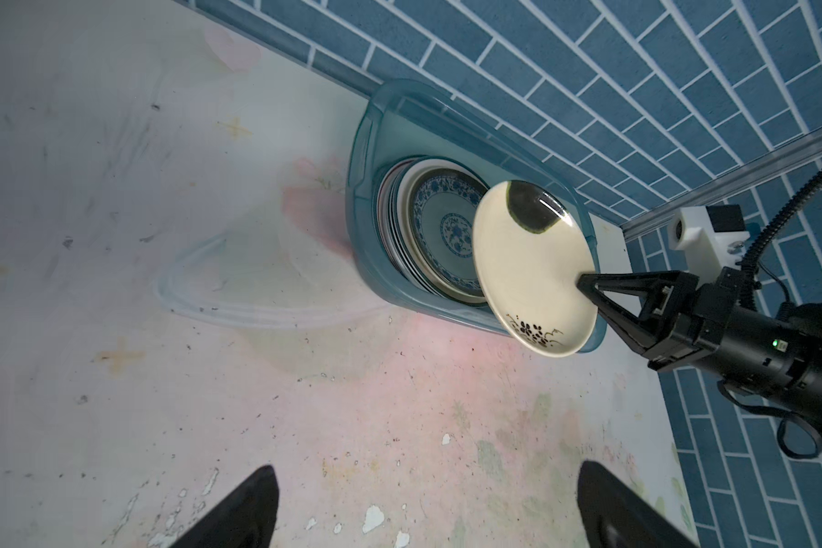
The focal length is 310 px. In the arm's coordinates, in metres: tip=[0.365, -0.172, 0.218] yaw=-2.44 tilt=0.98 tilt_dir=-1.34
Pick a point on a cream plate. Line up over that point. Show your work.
Cream plate: pixel (531, 252)
Spot straight below the gripper: (291, 438)
Gap right in the picture ≈ 0.174 m
Gap up in the picture ≈ 0.154 m
Picture right, in the arm's axes = (cos(yaw), sin(yaw)) = (cos(-2.44), sin(-2.44)) = (-0.764, -0.645)
Picture up, in the arm's axes = (-sin(yaw), cos(yaw)) = (0.645, -0.764)
Move = gap right × picture right + gap up × picture up = 0.174 × (-0.764, -0.645) + 0.154 × (0.645, -0.764) = (-0.034, -0.230) m
New position = tip + move = (0.365, -0.172) + (-0.034, -0.230) = (0.331, -0.402) m
Length of the move = √((-0.034)² + (-0.230)²) = 0.232 m
Lined up already (within 0.02 m)? 0.232 ≥ 0.02, so no
